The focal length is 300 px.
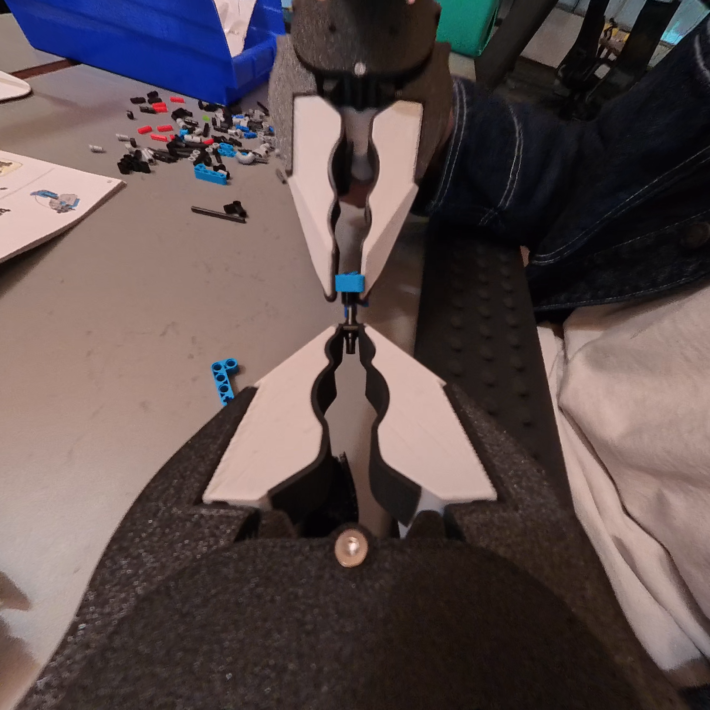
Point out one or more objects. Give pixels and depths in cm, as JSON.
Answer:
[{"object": "blue bin", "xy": [154, 42], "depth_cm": 36.2}, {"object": "grey table", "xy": [134, 292], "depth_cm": 21.1}, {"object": "small black pin", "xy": [349, 338], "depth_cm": 14.4}]

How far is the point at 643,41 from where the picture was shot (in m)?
2.333

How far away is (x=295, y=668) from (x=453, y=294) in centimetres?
24.4

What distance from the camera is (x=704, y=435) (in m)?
0.170

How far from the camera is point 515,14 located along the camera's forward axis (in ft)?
2.665

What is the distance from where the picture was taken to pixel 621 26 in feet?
12.683

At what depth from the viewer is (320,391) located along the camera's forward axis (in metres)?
0.095

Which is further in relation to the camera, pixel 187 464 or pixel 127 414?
pixel 127 414

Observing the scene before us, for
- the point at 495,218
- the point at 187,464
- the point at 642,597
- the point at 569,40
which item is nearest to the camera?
the point at 187,464

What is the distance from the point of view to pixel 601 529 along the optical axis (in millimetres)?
206

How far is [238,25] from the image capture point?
417mm

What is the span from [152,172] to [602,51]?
5.036 m

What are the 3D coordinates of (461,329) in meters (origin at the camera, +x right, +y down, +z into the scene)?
(0.081, -0.020, 0.226)

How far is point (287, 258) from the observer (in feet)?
0.861

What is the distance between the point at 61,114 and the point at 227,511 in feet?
1.589

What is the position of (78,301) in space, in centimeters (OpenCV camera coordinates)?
(-18.4, -3.6, 19.9)

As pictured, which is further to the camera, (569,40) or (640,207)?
(569,40)

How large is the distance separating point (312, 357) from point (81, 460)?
0.138 meters
